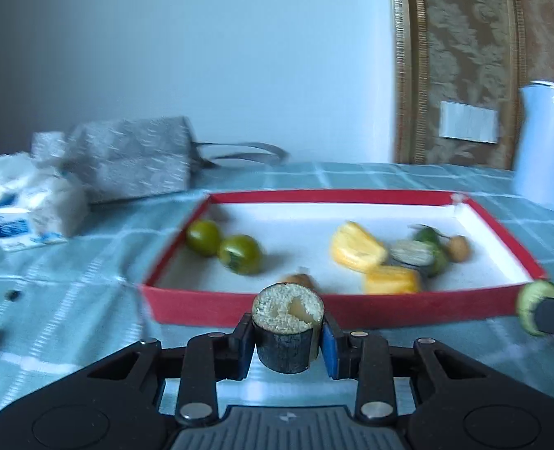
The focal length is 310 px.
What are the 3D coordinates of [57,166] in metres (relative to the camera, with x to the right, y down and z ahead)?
(-0.318, -0.090, 0.359)

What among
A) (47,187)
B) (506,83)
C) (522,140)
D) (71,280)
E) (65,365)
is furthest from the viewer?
(506,83)

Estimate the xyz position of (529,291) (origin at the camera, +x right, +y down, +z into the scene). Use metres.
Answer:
(0.142, 0.035, 0.127)

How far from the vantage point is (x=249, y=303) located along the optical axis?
0.610 feet

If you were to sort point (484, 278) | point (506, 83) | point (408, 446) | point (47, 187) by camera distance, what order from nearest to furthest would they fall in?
1. point (408, 446)
2. point (484, 278)
3. point (47, 187)
4. point (506, 83)

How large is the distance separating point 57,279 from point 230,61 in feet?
1.951

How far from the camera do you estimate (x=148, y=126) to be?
42.0cm

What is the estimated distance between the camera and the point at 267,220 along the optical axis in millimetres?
351

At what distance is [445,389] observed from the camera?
0.057 metres

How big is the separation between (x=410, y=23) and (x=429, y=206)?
47.3 centimetres

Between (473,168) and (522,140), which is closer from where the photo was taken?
(522,140)

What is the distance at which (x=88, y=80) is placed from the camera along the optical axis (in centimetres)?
63.3

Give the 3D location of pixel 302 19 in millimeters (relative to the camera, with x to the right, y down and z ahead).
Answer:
(55, -481, 600)

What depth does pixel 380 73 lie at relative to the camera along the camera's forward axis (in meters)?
0.642

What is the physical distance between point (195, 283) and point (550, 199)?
575 mm

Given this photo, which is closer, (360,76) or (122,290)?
(122,290)

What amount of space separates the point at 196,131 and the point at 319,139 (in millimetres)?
297

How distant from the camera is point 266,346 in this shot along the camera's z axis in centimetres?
12.6

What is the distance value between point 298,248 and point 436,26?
0.642 metres

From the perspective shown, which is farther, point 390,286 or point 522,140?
point 522,140

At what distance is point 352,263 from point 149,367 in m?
0.204

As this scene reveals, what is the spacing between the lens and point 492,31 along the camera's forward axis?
1.706 feet

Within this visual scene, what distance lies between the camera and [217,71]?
0.653 meters
